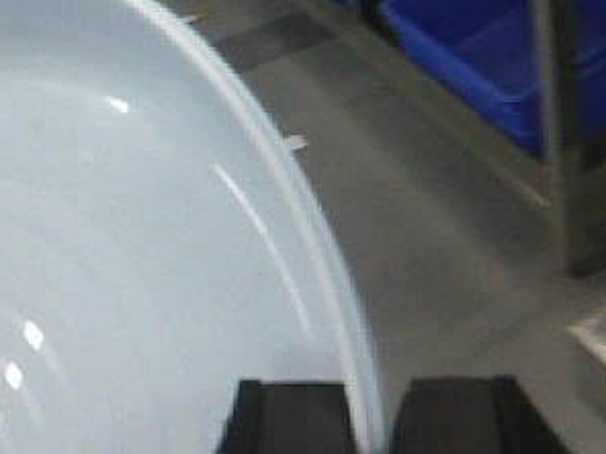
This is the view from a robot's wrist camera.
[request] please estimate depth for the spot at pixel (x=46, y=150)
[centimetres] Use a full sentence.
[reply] The estimated depth of the spot at pixel (x=46, y=150) from the camera is 16.4 centimetres.
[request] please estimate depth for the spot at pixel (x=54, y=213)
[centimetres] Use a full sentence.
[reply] The estimated depth of the spot at pixel (x=54, y=213) from the camera is 16.4 centimetres.
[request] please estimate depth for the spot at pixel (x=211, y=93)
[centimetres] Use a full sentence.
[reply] The estimated depth of the spot at pixel (x=211, y=93) from the camera is 13.6 centimetres.
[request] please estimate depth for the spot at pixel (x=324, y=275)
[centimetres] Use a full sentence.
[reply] The estimated depth of the spot at pixel (x=324, y=275) from the camera is 11.6 centimetres.
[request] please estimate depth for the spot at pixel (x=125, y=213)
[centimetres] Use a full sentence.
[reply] The estimated depth of the spot at pixel (x=125, y=213) from the camera is 15.8 centimetres.
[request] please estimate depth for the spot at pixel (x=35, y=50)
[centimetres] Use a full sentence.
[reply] The estimated depth of the spot at pixel (x=35, y=50) from the camera is 16.2 centimetres.
